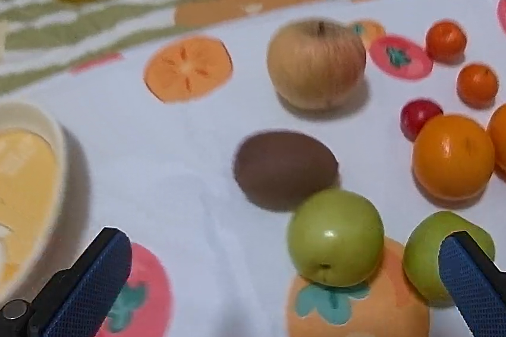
If this photo were mirrored horizontally, would the green apple at (336,232) appear to the right or left of the orange at (452,157)? right
Suppose the robot is aiming for the orange at (452,157) but is positioned above the green apple at (336,232) by mistake. To fix this, should it move left or right? right
